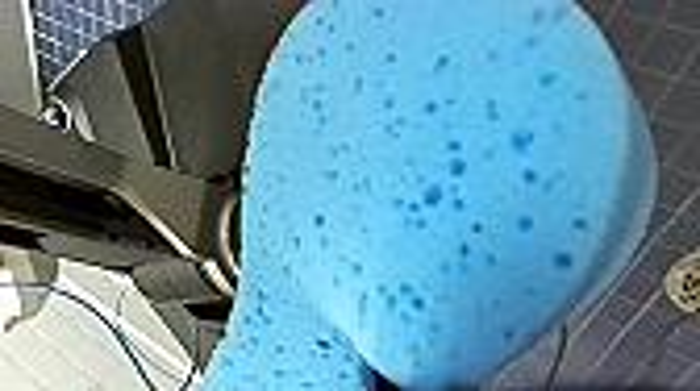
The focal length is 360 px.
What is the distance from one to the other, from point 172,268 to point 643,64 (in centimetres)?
57.4

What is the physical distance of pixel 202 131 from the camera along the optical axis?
48.1cm

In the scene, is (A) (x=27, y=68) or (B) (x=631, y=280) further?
(A) (x=27, y=68)

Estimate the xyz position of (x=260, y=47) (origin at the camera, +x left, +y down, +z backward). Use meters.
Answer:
(0.081, -0.154, -0.370)

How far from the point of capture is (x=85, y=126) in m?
0.548

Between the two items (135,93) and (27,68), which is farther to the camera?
(27,68)

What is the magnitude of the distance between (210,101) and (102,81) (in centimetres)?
17.5

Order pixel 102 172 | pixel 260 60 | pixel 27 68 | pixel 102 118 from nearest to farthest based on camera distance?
1. pixel 102 172
2. pixel 260 60
3. pixel 102 118
4. pixel 27 68

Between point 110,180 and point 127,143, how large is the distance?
290mm

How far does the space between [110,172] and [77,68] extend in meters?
0.374

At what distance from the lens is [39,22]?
946 millimetres

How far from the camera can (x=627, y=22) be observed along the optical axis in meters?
0.435

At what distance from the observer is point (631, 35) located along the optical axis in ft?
1.428

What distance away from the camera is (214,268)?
30.1 centimetres

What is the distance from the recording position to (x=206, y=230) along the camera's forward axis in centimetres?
30.3

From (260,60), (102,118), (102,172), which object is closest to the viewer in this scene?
(102,172)

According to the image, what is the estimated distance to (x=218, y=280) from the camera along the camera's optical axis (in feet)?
0.997

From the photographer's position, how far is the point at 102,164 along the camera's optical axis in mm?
262

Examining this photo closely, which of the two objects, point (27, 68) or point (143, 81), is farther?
point (27, 68)

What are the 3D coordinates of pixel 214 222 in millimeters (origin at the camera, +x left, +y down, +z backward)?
(107, 20, -309)

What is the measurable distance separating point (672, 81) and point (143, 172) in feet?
1.934

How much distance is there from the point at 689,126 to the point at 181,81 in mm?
648

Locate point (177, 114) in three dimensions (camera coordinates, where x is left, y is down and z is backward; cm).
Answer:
(22.4, -11.6, -49.9)
